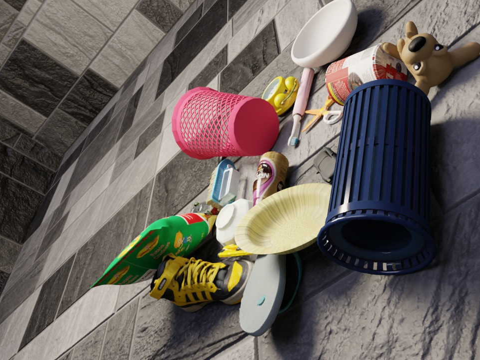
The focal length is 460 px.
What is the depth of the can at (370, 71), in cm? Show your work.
Edges: (326, 89), (400, 60)
Actual span across the line of sight ≈ 14.2 cm
Span in pixels = √((400 − 326)² + (89 − 60)²) = 79 px
Distance from the camera = focal length × actual span ÷ span in pixels = 460 × 14.2 ÷ 79 = 82.7 cm
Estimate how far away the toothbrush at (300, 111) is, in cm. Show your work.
Edges: (309, 67), (290, 146)
Actual span across the line of sight ≈ 17.8 cm
Span in pixels = √((309 − 290)² + (146 − 67)²) = 81 px
Distance from the camera = focal length × actual span ÷ span in pixels = 460 × 17.8 ÷ 81 = 101.1 cm
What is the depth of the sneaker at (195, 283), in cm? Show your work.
Edges: (151, 281), (245, 287)
Actual span across the line of sight ≈ 17.4 cm
Span in pixels = √((245 − 151)² + (287 − 281)²) = 94 px
Distance from the camera = focal length × actual span ÷ span in pixels = 460 × 17.4 ÷ 94 = 85.1 cm
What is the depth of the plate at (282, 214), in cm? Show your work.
Edges: (234, 238), (328, 207)
Actual span across the line of sight ≈ 15.9 cm
Span in pixels = √((328 − 234)² + (238 − 207)²) = 99 px
Distance from the camera = focal length × actual span ÷ span in pixels = 460 × 15.9 ÷ 99 = 73.9 cm
